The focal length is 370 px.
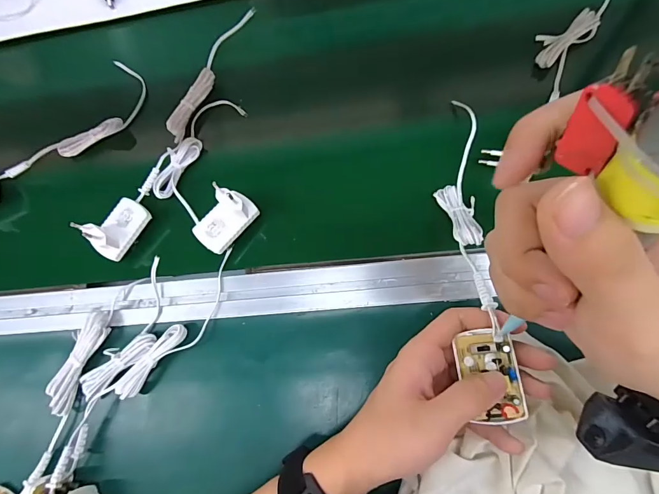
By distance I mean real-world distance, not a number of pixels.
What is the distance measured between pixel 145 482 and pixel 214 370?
0.110 meters

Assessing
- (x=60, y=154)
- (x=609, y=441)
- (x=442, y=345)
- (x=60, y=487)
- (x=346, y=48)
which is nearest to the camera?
(x=609, y=441)

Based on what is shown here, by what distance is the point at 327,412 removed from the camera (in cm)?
32.3

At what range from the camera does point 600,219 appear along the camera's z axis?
0.352 ft

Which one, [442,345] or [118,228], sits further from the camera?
[118,228]

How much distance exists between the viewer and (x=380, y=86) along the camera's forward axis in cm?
62.8

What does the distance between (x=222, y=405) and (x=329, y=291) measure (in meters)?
0.142

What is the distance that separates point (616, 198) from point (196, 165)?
39.2 centimetres

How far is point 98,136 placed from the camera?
424 millimetres

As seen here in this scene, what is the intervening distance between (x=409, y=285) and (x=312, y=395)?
132 mm

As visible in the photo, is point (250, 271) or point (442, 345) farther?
point (250, 271)

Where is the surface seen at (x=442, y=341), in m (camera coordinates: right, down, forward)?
(0.078, 0.065, 0.256)

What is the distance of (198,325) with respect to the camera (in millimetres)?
349

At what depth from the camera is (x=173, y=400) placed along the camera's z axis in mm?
341

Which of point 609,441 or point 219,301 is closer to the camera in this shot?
point 609,441

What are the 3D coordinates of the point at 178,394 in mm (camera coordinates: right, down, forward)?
(-139, 136, 341)

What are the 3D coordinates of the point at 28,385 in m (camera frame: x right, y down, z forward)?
(-0.292, 0.134, 0.360)

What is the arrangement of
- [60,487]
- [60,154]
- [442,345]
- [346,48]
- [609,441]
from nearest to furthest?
[609,441]
[442,345]
[60,487]
[60,154]
[346,48]

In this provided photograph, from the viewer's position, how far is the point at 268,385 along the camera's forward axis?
1.102 ft

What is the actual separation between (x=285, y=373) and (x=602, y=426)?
232 mm

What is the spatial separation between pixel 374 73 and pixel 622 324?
583mm

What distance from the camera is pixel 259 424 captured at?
0.330 m

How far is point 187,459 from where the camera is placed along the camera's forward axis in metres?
0.328
